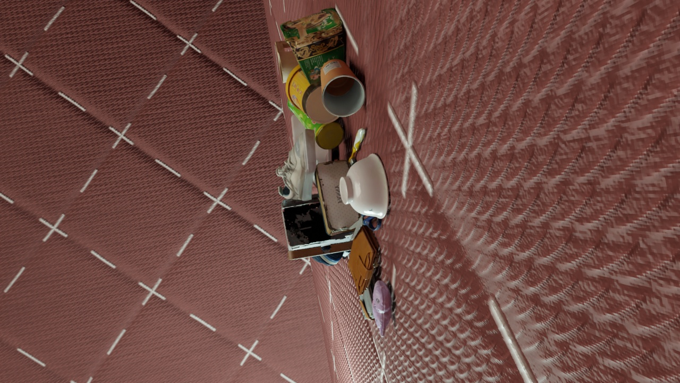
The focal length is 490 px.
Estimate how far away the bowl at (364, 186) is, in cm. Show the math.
Edge pixels: (370, 153), (371, 216)
Actual size ~ 11.3 cm
Size in the image = sqrt((371 - 370)**2 + (216 - 153)**2) = 63 px
Depth = focal length * actual size / size in the image = 490 * 11.3 / 63 = 87.9 cm
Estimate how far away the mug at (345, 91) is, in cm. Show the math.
Edge pixels: (340, 59), (340, 117)
Actual size ~ 10.8 cm
Size in the image = 117 - 59 = 58 px
Depth = focal length * actual size / size in the image = 490 * 10.8 / 58 = 91.2 cm
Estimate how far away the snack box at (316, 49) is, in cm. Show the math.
Edge pixels: (282, 23), (317, 83)
Actual size ~ 14.3 cm
Size in the image = sqrt((317 - 282)**2 + (83 - 23)**2) = 69 px
Depth = focal length * actual size / size in the image = 490 * 14.3 / 69 = 101.6 cm
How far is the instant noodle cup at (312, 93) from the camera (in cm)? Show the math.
Edge pixels: (287, 76), (334, 121)
Actual size ~ 14.2 cm
Size in the image = sqrt((334 - 287)**2 + (121 - 76)**2) = 65 px
Depth = focal length * actual size / size in the image = 490 * 14.2 / 65 = 107.0 cm
